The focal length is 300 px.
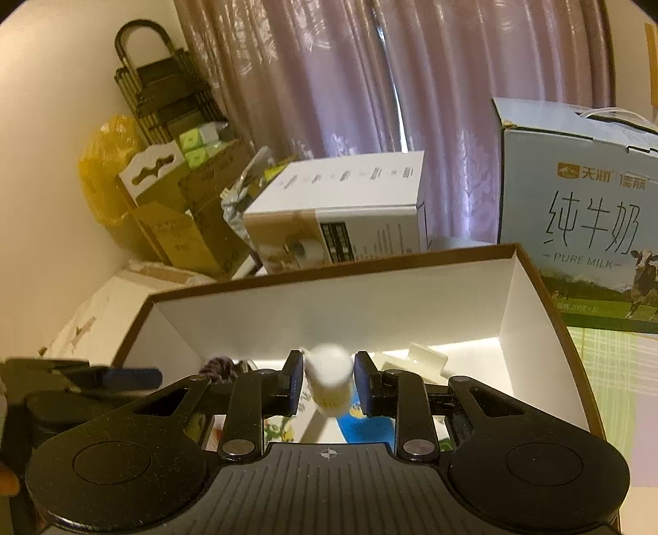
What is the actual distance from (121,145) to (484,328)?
129.7 cm

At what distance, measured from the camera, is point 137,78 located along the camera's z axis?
977mm

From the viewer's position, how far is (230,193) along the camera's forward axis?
0.834 m

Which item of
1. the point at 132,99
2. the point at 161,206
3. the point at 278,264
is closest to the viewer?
the point at 278,264

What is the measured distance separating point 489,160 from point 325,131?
656 mm

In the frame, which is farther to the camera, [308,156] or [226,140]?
[308,156]

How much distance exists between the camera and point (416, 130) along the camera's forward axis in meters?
0.984

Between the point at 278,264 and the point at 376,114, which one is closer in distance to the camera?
the point at 278,264

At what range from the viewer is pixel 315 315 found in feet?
0.832

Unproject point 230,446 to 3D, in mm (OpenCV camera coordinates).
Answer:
(-21, 34, 57)

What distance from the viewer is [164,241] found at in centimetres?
95.0

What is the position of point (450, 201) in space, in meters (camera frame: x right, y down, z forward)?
(0.480, -0.332, 1.118)

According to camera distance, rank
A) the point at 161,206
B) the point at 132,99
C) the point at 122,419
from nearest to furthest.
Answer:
the point at 122,419, the point at 161,206, the point at 132,99

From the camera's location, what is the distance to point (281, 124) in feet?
4.018

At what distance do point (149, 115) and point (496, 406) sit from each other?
1.541 metres

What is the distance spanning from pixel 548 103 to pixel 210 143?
1.067 m

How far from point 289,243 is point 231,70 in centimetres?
134.8

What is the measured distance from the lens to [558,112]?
6.40 inches

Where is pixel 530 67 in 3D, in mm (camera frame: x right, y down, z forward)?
(634, -685, 626)

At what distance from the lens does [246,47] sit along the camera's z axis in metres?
1.015

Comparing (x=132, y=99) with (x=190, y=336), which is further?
(x=132, y=99)

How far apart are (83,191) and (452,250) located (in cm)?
140.4

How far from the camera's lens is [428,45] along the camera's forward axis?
748 mm
